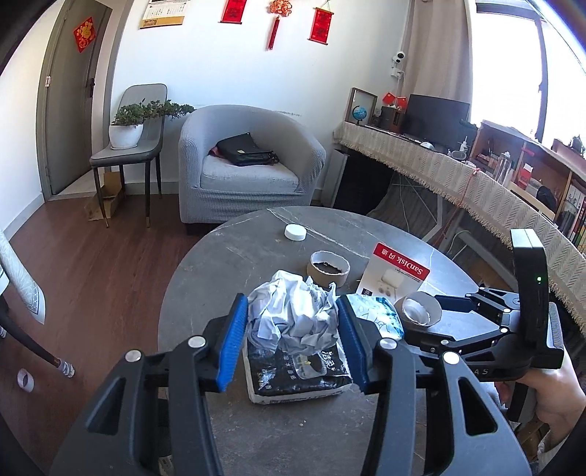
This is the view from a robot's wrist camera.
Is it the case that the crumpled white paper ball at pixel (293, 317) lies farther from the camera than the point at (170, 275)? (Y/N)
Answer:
N.
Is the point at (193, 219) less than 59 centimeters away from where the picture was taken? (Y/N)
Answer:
N.
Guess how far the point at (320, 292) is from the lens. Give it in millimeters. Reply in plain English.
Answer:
Along the camera's viewing axis, the point at (320, 292) is 125 millimeters out.
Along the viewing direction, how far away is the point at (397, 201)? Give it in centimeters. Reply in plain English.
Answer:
The point at (397, 201) is at a depth of 160.5 centimeters.
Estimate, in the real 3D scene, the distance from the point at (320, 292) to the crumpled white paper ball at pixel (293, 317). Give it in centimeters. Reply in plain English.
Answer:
From the point at (320, 292) to the crumpled white paper ball at pixel (293, 317) it is 2.3 centimeters.
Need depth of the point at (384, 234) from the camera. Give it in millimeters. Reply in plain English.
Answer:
The camera is separated from the point at (384, 234) by 397 millimeters.
